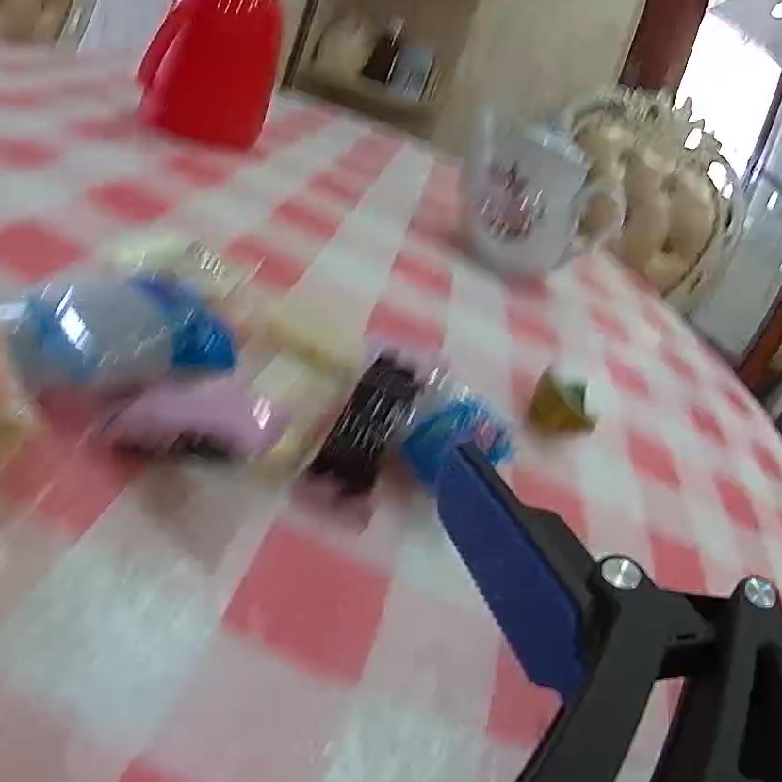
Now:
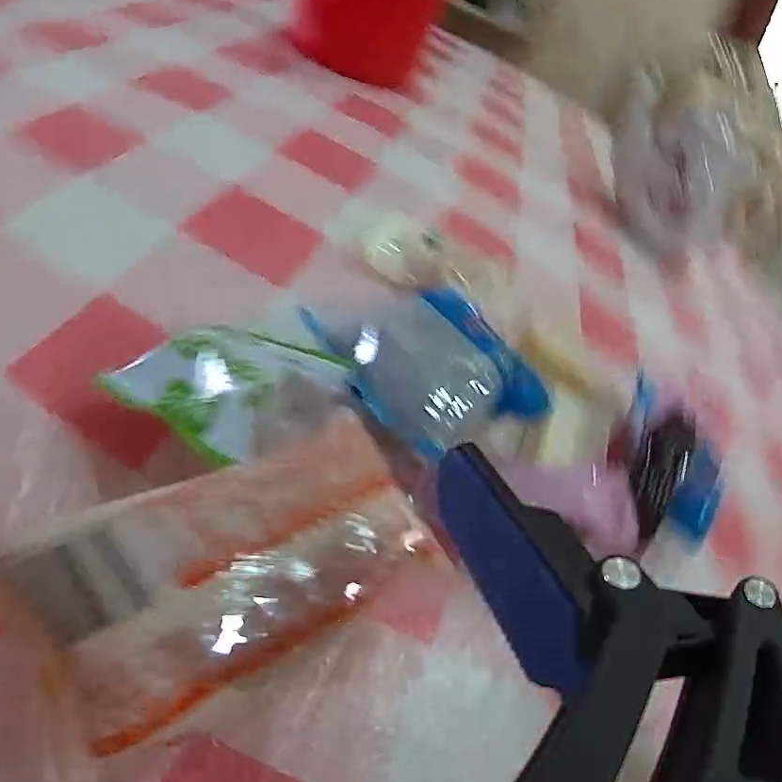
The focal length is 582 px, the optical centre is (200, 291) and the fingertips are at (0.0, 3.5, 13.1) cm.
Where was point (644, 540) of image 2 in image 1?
[355, 476]
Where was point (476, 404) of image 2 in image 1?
[141, 345]
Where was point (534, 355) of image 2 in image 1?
[268, 334]
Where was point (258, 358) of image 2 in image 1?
out of view
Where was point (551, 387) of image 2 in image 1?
[261, 351]
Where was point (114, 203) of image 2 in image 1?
out of view
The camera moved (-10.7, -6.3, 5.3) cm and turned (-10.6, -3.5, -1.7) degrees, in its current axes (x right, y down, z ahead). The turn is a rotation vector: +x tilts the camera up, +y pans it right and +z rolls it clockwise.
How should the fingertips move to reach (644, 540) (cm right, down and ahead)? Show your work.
Same point in image 1: (355, 476)
Lens distortion: too large to triangulate
Estimated depth ≈ 17.2 cm
Right of the camera ≈ 18.5 cm
Down from the camera ≈ 10.4 cm
From the fingertips = (right, down, depth) − fingertips = (18.5, 10.4, 17.2) − (0.0, 3.5, 13.1) = (18.5, 6.9, 4.1) cm
Would closing now pinch that exact spot? no
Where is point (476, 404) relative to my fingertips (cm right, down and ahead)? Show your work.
Same point in image 1: (141, 345)
Lens distortion: too large to triangulate
Estimated depth ≈ 18.9 cm
Right of the camera ≈ 9.9 cm
Down from the camera ≈ 4.1 cm
From the fingertips = (right, down, depth) − fingertips = (9.9, 4.1, 18.9) − (0.0, 3.5, 13.1) = (9.9, 0.6, 5.8) cm
Would closing now pinch that exact spot? no
